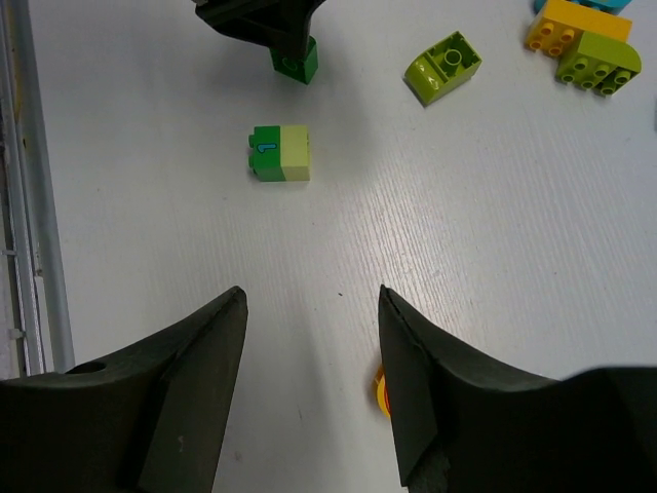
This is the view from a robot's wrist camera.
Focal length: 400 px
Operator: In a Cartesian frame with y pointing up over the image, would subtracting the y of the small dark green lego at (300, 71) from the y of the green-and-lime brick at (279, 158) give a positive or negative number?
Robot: Negative
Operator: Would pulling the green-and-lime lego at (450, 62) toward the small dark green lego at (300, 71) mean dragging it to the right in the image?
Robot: No
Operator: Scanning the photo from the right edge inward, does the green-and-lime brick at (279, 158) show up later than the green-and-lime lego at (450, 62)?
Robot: Yes
